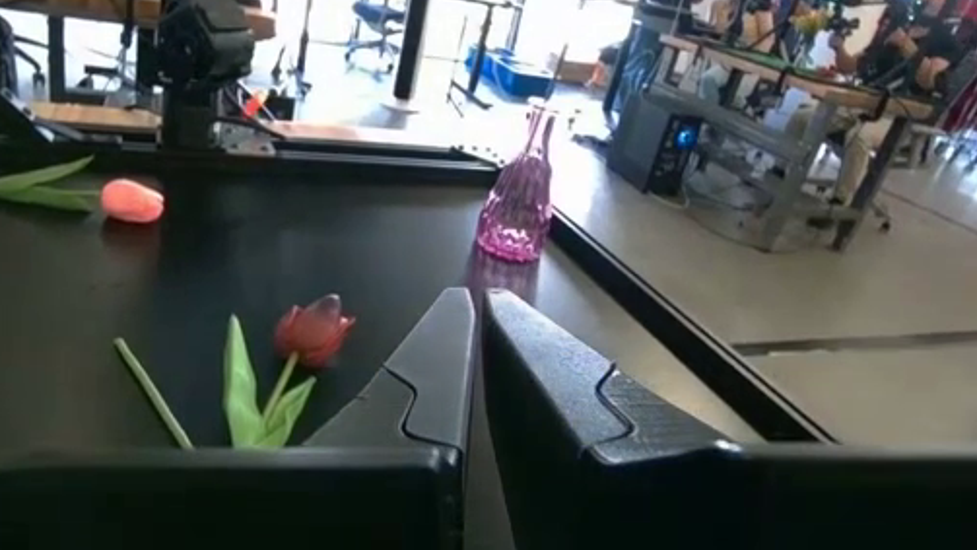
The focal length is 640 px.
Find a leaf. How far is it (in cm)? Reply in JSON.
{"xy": [245, 422], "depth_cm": 32.7}
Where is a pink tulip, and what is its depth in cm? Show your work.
Pixel: (133, 203)
Edge pixels: (101, 201), (162, 201)
Size in the image = 162 - 101 = 61 px
Actual size ~ 4.6 cm
Depth = focal length * actual size / size in the image = 640 * 4.6 / 61 = 48.3 cm
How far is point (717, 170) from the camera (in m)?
3.56
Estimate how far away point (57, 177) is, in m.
0.51
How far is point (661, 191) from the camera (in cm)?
349.7
